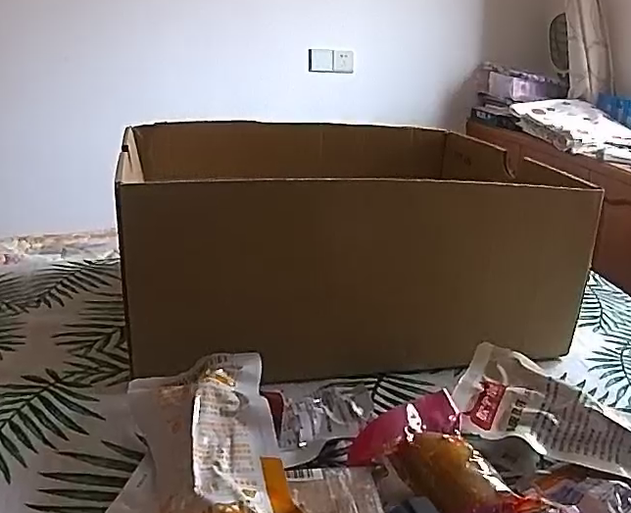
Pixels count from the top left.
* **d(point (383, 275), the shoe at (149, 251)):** not in view
* **cardboard box pixel:** (356, 259)
* **point (628, 264)-point (257, 328) closer to camera:** point (257, 328)
* **point-to-point distance point (605, 362)–point (23, 158):** 2066 millimeters
